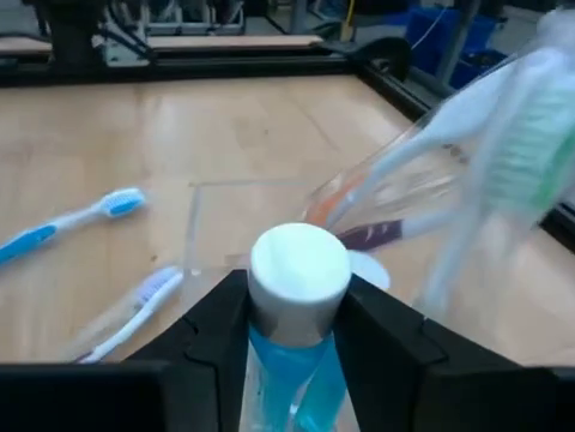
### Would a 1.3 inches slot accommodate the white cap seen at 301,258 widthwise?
Yes

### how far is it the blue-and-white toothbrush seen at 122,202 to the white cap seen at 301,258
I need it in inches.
8.5

